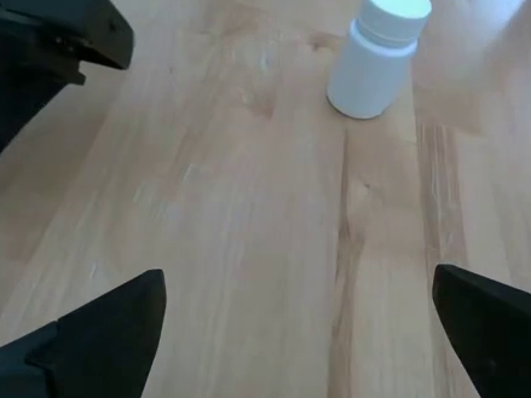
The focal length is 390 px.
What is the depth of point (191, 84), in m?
0.248
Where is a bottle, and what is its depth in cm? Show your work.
Position in the image: (369, 73)
Edge pixels: (347, 38), (409, 63)
Span in pixels = √((409 − 347)² + (63 − 38)²) = 67 px
Physical span ≈ 3.7 cm
Depth = focal length × physical span ÷ span in pixels = 390 × 3.7 ÷ 67 = 21.5 cm
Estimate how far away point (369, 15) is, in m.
0.204
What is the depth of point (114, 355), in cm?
7.7
